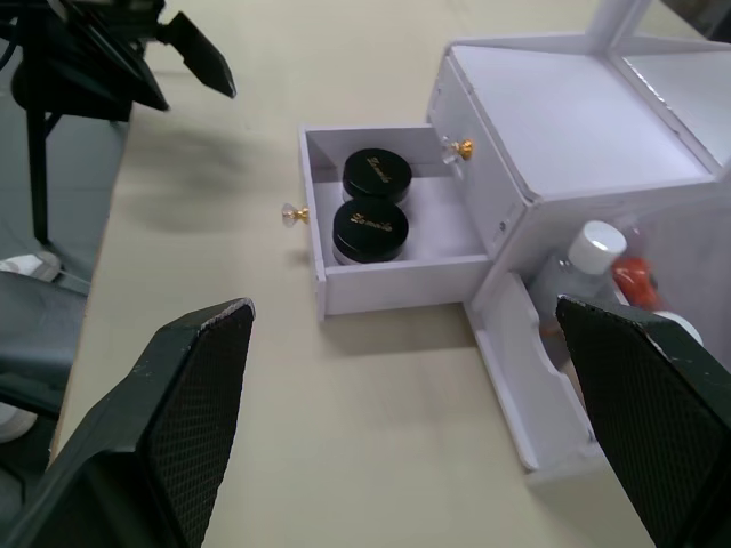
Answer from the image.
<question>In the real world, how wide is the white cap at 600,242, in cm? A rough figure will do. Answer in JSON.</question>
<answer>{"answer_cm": 2}</answer>
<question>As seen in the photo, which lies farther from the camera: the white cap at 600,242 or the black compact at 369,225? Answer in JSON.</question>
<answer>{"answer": "black compact"}</answer>
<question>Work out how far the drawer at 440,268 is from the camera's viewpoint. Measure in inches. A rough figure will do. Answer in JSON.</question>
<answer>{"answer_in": 11}</answer>
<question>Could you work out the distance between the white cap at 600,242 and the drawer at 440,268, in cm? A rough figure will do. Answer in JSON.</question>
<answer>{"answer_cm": 9}</answer>
